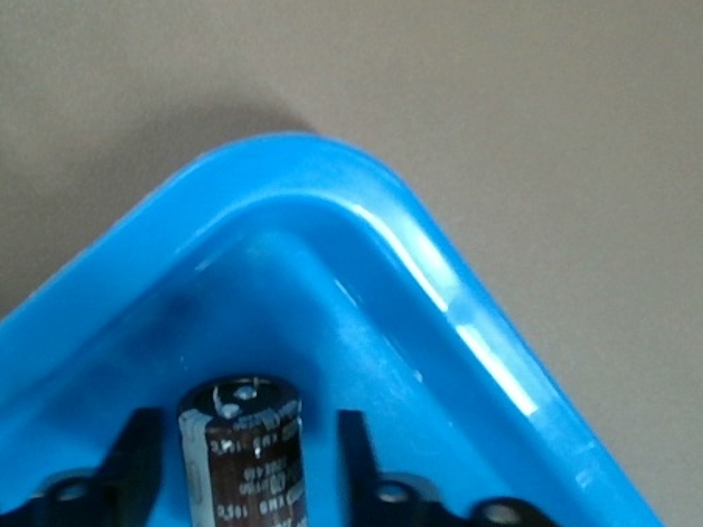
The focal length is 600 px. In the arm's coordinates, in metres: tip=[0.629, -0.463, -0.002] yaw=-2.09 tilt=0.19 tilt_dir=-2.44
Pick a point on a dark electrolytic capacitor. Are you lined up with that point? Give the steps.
Dark electrolytic capacitor: pixel (246, 484)
Going straight down, the gripper lands at: (247, 463)
Offset right in the image ≈ -0.003 m
Offset up in the image ≈ 0.011 m (measured parallel to the ground, though from here the point appears below the landing spot)
Image right, in the arm's axes = (cos(yaw), sin(yaw)) = (cos(-2.09), sin(-2.09)) = (-0.496, -0.868)
Image up, in the arm's axes = (-sin(yaw), cos(yaw)) = (0.868, -0.496)
Move = offset right · image right + offset up · image up = -0.003 · (-0.496, -0.868) + 0.011 · (0.868, -0.496) = (0.011, -0.003) m
Target = tip + move = (0.629, -0.463) + (0.011, -0.003) = (0.640, -0.466) m
Length of the move = √(0.011² + (-0.003)²) = 0.011 m
Lined up (within 0.02 m)? 0.011 < 0.02, so yes
